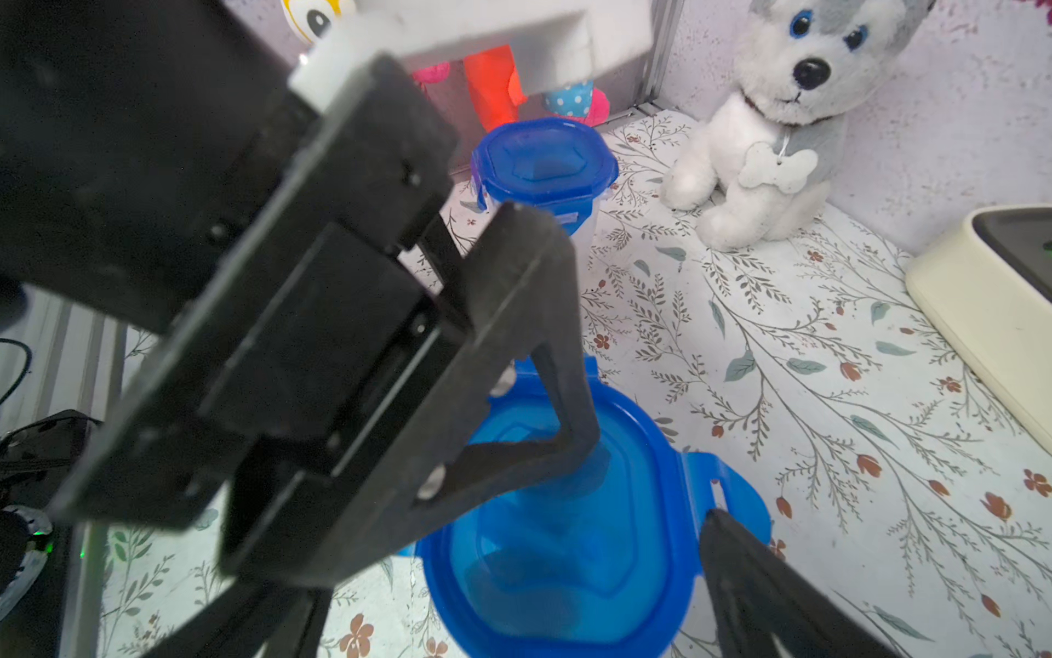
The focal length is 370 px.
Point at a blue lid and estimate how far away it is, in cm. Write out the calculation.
Position in the image: (545, 163)
Endpoints: (472, 155), (616, 177)
Span in the image = sqrt((616 - 472)**2 + (177 - 155)**2) = 146 px
Actual span ~ 8.8 cm
Depth = focal length * actual span / span in the image = 370 * 8.8 / 146 = 22.3 cm
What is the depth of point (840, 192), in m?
0.437
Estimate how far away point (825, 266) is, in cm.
36.9
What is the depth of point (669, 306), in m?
0.345
